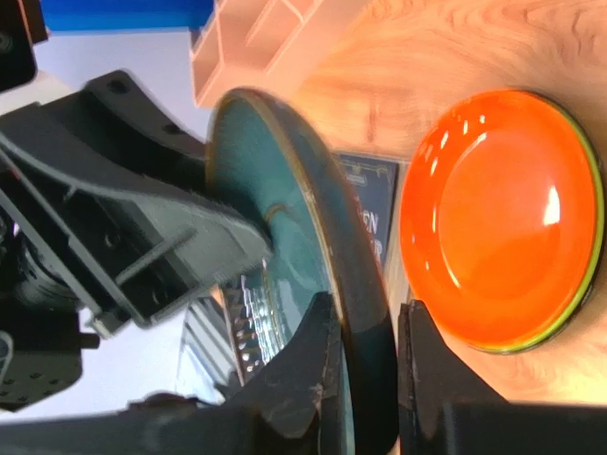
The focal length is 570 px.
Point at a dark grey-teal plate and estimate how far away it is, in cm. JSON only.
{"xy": [281, 193], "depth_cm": 18.5}
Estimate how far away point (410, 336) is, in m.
0.108
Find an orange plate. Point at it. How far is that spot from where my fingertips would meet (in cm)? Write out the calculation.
Where the fingertips would meet: pixel (376, 308), depth ≈ 14.9 cm
Orange plate: pixel (497, 219), depth ≈ 34.9 cm
Forward = object depth − fingertip depth = 34.9 − 14.9 = 20.0 cm
Right of the fingertips ≈ 7.4 cm
Down from the fingertips ≈ -3.1 cm
Straight-line distance = √(forward² + right² + down²) = √(20.0² + 7.4² + (-3.1)²) = 21.5 cm
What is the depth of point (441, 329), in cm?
38.7
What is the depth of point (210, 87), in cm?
58.1
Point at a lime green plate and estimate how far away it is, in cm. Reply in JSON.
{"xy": [599, 226], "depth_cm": 28.0}
